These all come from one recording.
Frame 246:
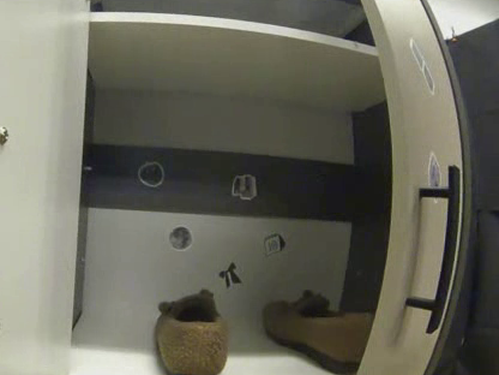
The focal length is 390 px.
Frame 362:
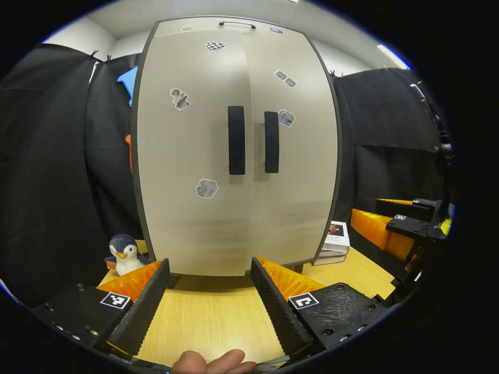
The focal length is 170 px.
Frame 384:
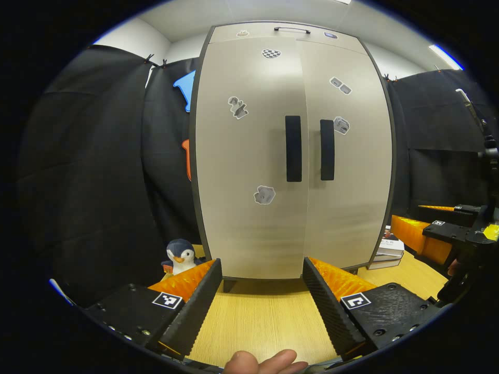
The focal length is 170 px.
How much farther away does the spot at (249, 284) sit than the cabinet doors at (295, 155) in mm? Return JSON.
{"answer_mm": 208}
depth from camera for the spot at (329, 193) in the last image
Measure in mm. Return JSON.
{"answer_mm": 340}
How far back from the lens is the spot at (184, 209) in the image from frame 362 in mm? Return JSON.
{"answer_mm": 325}
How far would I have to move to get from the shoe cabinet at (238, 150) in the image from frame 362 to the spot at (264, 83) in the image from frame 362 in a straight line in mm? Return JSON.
{"answer_mm": 195}
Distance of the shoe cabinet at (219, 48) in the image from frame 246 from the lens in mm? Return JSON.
{"answer_mm": 494}
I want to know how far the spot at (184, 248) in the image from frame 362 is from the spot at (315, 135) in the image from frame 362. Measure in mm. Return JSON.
{"answer_mm": 437}
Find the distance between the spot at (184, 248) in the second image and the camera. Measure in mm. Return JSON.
{"answer_mm": 346}
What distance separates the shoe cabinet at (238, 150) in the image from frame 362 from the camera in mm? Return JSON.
{"answer_mm": 307}
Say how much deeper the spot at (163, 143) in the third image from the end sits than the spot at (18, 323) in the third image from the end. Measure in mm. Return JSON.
{"answer_mm": 500}
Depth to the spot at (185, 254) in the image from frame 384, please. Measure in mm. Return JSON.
{"answer_mm": 567}
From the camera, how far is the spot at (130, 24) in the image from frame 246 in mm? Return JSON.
{"answer_mm": 410}
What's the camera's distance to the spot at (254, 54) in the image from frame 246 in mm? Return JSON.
{"answer_mm": 515}
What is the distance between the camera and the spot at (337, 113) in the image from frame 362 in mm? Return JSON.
{"answer_mm": 368}
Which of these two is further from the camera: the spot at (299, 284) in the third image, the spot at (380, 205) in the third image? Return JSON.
{"answer": "spot at (299, 284) in the third image"}
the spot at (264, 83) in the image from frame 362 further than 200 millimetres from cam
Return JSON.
{"answer": true}
